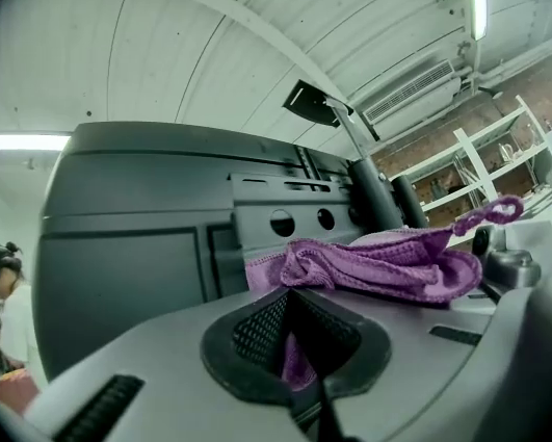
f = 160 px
As for the point at x=329, y=226 and the point at x=350, y=258, the farther away is the point at x=329, y=226.
The camera is separated from the point at x=142, y=197 by 18 centimetres.
Relative to the camera, the point at x=272, y=146 sits at a depth of 37 centimetres.
